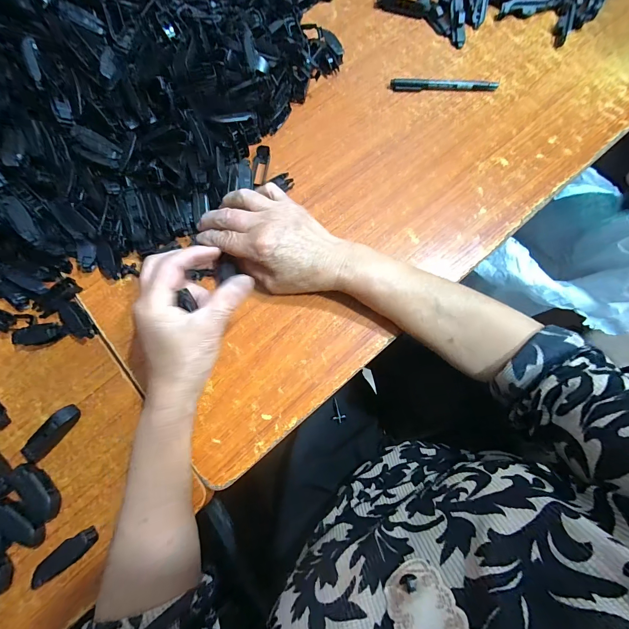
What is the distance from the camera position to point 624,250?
1.728ft

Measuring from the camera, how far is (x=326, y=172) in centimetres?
38.5

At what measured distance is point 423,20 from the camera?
44.6 cm

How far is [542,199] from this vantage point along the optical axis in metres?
0.373

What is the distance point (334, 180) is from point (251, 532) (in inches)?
25.35

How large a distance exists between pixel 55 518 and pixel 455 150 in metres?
0.582

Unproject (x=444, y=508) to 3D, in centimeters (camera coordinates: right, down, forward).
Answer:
(9.7, 14.4, 23.3)

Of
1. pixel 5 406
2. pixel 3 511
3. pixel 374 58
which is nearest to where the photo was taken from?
pixel 3 511

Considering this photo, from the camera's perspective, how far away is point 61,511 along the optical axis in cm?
29.2

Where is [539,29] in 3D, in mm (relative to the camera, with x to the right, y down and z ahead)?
(316, -400, 441)

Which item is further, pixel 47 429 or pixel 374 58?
pixel 374 58

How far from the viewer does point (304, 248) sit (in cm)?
30.1

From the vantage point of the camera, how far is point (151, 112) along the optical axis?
0.344 meters

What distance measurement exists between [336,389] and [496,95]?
0.434m

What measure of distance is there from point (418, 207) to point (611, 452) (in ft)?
0.931

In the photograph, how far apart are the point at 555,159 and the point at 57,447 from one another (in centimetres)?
63.4

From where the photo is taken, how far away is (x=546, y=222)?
62.7 cm

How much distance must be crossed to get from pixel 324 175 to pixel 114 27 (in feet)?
0.939

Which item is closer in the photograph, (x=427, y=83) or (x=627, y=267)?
(x=427, y=83)

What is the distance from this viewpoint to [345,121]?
1.337 feet

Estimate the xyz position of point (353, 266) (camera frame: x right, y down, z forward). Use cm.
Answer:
(3.8, -4.6, 30.3)

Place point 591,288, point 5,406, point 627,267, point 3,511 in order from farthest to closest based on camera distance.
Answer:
point 591,288 > point 627,267 > point 5,406 > point 3,511

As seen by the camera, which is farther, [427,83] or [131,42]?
[427,83]
